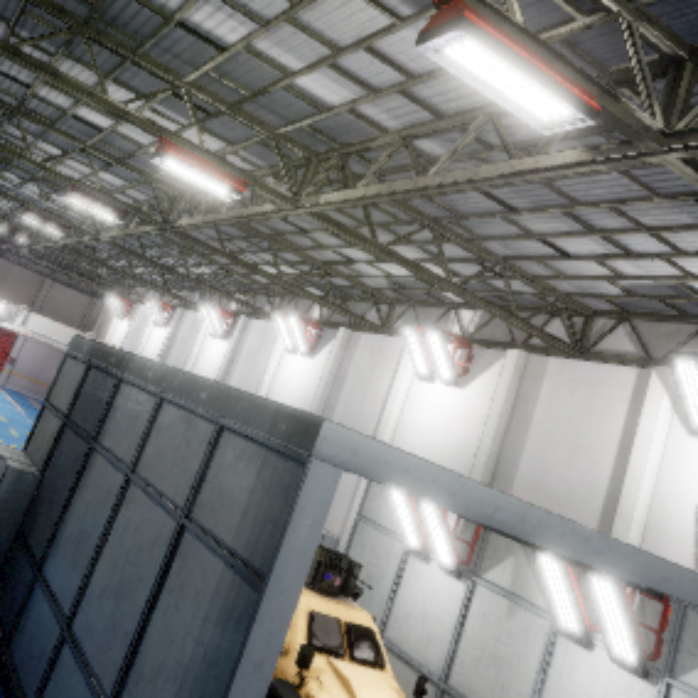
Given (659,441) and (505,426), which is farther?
(505,426)

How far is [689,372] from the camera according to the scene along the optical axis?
1461 centimetres

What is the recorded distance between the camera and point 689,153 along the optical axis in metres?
7.46

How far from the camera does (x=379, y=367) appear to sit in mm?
23989

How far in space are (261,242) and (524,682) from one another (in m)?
12.6

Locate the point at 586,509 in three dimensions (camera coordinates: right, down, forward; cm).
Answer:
(452, 293, 1666)

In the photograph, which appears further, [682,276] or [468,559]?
[468,559]

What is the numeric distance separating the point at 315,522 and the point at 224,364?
86.0 ft

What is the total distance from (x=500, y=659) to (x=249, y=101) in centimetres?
1032

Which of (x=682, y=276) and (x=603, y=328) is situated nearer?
(x=682, y=276)

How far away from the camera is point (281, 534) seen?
22.0 ft

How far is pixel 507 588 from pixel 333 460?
30.1 ft

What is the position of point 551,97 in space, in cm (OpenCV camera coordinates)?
(172, -220, 665)

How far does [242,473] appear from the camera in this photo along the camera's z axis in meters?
7.72

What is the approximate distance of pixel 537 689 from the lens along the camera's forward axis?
13844 millimetres

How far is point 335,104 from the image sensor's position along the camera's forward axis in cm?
1182

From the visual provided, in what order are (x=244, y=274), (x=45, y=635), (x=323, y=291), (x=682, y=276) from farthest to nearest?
(x=244, y=274)
(x=323, y=291)
(x=682, y=276)
(x=45, y=635)

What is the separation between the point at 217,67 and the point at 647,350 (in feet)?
33.9

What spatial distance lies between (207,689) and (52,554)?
211 inches

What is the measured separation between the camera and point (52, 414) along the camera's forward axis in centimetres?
1435

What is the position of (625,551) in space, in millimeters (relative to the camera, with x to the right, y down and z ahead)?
(2740, 1932, 8761)

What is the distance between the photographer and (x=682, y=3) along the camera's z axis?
7.10 metres

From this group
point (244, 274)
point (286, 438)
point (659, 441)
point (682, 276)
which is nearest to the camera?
point (286, 438)
